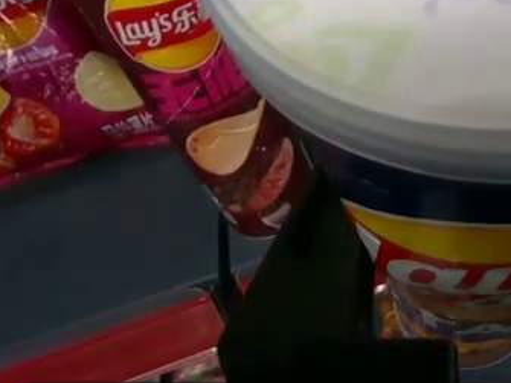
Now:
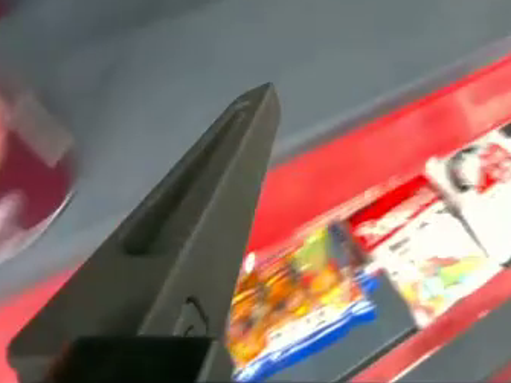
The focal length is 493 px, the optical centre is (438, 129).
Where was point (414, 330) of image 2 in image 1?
out of view
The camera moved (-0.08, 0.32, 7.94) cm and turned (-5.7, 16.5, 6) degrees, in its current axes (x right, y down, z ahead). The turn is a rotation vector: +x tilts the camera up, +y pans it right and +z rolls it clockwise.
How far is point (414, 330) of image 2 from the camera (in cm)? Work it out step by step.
In image 1: out of view, so can't triangulate
Depth ≈ 59.4 cm
